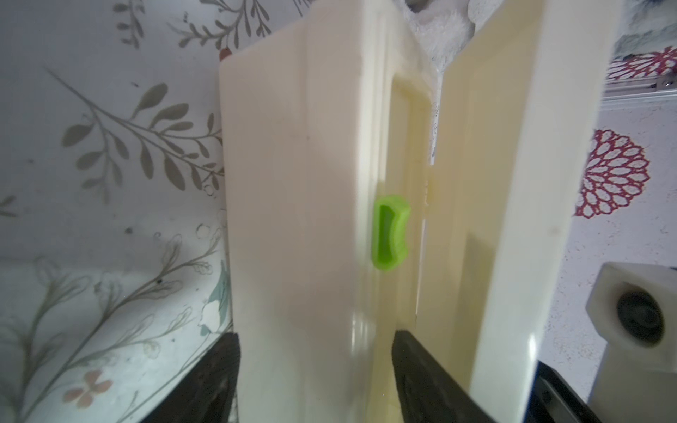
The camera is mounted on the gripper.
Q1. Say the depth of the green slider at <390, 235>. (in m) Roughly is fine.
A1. 0.08

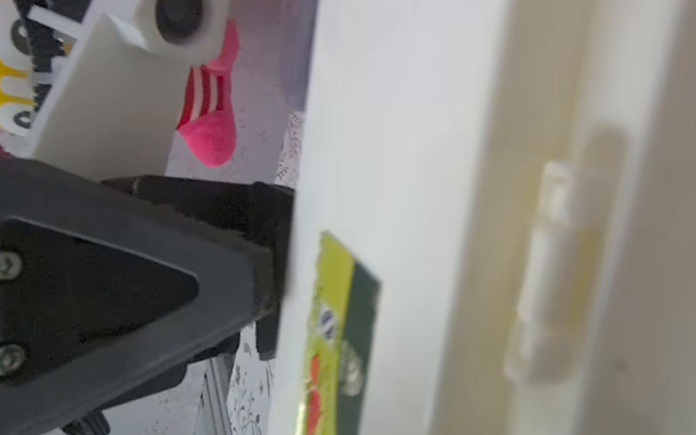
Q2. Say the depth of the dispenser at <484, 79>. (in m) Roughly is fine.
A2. 0.07

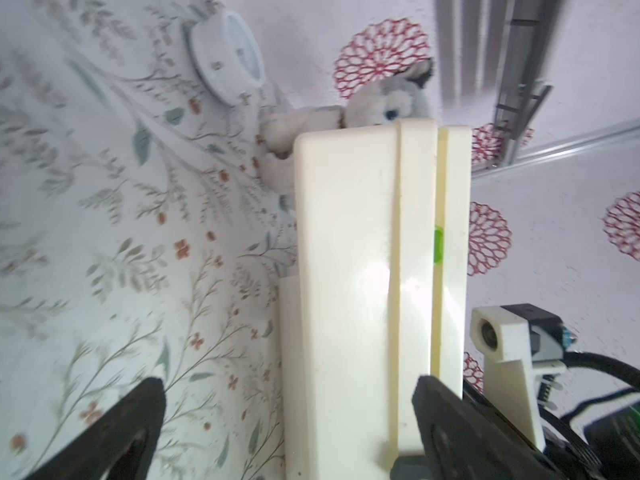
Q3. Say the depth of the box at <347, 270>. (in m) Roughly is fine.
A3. 0.16

